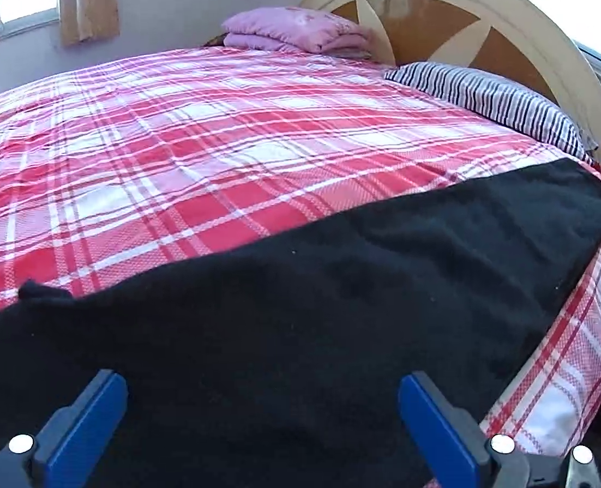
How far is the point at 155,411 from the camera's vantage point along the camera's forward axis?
11.1 cm

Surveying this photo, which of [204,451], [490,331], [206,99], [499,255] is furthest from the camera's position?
[206,99]

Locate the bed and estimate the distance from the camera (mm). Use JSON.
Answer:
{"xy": [188, 167], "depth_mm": 290}

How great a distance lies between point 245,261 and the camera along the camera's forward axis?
173 mm

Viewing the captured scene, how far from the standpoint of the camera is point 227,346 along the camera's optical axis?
0.458 feet

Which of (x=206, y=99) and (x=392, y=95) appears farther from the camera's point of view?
(x=392, y=95)

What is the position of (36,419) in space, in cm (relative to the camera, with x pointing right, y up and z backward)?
(-10.6, -7.0, -9.0)

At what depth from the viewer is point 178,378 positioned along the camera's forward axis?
0.123 metres

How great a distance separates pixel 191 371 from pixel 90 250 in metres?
0.123

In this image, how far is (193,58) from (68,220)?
0.958 m

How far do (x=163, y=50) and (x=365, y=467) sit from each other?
2.372m

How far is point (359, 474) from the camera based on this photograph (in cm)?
10.6

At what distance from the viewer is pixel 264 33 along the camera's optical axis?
1.172m

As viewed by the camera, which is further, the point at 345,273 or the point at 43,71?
the point at 43,71

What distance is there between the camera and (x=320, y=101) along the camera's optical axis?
539mm

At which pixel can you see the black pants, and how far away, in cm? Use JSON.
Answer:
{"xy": [270, 342], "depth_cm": 14.6}

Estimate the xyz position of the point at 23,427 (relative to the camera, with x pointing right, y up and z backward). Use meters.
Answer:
(-0.112, -0.073, -0.085)

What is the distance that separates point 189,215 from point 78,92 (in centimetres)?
63.3

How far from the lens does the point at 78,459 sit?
0.190 feet
